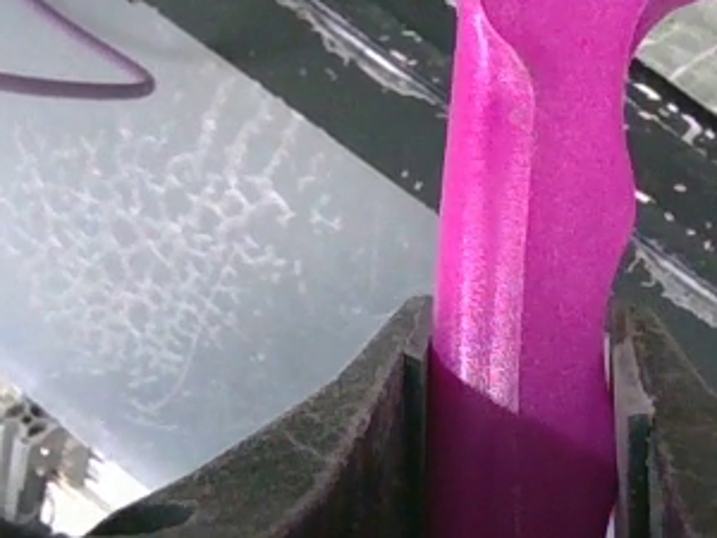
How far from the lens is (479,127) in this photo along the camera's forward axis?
121 millimetres

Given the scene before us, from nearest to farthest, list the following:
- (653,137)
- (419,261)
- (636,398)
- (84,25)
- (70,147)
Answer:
(636,398), (653,137), (419,261), (84,25), (70,147)

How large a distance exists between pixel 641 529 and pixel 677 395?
0.020 metres

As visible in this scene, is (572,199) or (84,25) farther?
(84,25)

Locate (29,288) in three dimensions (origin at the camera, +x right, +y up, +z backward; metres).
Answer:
(-0.203, -0.010, -0.720)

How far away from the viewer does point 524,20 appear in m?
0.119

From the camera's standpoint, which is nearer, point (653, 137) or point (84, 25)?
point (653, 137)

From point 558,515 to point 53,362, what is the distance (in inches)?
26.50

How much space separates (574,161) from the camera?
0.119 meters

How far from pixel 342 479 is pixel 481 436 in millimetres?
35

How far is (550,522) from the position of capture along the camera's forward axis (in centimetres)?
11.7

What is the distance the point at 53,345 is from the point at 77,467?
0.408 feet

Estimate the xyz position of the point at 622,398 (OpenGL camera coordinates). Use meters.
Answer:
(0.028, -0.014, -0.107)

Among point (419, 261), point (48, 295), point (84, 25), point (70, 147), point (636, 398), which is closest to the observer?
point (636, 398)

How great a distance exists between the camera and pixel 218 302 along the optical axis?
0.610m

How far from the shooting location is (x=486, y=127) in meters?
0.121

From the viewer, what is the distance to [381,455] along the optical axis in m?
0.099

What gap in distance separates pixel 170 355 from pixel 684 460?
59.9cm

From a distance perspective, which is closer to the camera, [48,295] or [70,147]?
[70,147]

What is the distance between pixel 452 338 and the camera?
0.398 ft

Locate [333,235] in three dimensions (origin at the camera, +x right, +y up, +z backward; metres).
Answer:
(-0.010, 0.017, -0.525)

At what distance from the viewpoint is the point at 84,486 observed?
2.724ft

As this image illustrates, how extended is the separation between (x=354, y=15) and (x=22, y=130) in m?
0.261
